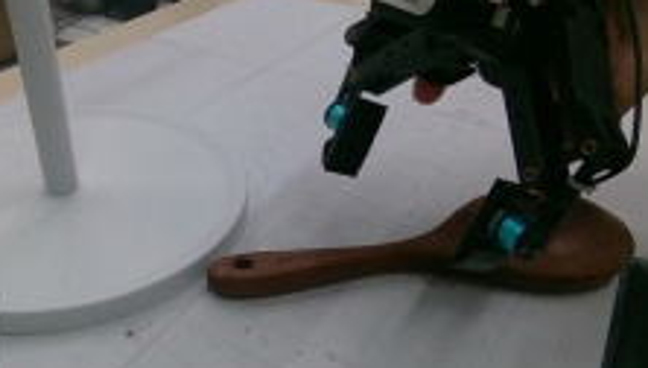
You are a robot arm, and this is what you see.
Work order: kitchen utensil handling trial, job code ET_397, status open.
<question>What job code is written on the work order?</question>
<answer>ET_397</answer>
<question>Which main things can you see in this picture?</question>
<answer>wooden spoon, black gripper, white round base with a pole</answer>
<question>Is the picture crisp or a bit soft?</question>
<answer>a bit soft and dim</answer>
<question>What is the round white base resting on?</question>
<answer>a white tabletop</answer>
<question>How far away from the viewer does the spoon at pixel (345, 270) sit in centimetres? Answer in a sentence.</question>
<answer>Its depth is about 31.7 centimetres.</answer>
